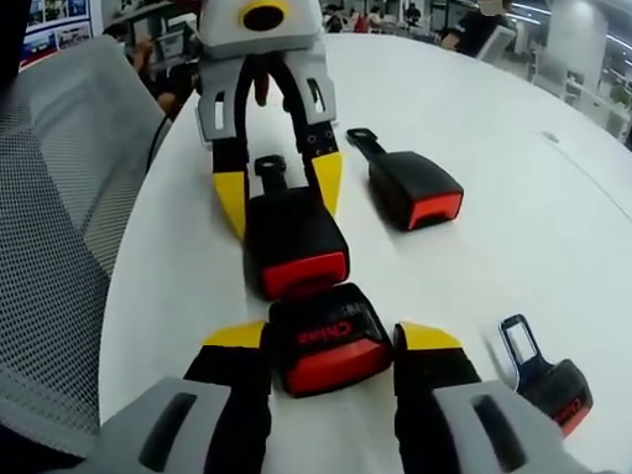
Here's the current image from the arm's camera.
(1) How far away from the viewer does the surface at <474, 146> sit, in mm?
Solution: 267
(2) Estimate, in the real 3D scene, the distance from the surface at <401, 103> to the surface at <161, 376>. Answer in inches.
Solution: 17.5
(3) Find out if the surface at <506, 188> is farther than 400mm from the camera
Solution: no
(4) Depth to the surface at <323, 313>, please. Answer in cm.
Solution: 11.6
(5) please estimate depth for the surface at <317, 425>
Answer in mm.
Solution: 100
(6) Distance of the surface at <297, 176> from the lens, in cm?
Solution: 23.0
